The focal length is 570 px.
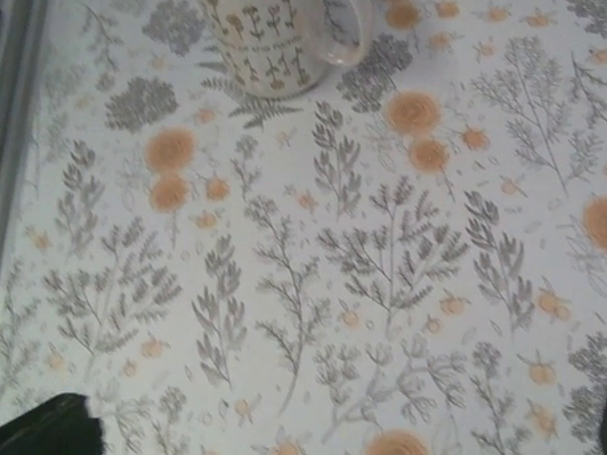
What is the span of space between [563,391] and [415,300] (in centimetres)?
10.7

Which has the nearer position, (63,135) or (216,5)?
(216,5)

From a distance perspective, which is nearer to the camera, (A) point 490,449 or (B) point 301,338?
(A) point 490,449

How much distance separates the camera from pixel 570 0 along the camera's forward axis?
473 millimetres

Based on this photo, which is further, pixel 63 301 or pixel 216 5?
pixel 63 301

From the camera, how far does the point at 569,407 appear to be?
33.4cm

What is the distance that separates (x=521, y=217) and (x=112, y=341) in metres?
0.297

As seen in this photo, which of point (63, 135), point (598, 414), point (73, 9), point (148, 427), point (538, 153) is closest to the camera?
point (598, 414)

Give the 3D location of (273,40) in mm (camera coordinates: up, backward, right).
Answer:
(134, -411, -21)

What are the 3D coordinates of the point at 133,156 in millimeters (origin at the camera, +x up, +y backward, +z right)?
(57, -472, -135)

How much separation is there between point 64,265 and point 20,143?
0.132 meters

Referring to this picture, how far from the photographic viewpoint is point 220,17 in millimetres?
398

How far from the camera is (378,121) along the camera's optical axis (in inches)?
17.65

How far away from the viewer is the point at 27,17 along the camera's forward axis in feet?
1.881

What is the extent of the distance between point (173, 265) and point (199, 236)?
0.028 m

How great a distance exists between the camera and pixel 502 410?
0.340 meters

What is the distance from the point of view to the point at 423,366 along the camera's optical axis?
360mm

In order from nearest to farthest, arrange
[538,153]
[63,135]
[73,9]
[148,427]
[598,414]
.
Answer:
[598,414] → [148,427] → [538,153] → [63,135] → [73,9]

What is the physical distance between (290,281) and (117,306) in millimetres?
124

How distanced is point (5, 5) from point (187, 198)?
1.000 ft

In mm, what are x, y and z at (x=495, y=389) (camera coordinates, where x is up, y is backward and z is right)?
(-100, -346, 119)

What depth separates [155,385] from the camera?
38.5cm

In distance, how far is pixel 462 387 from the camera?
0.350 m
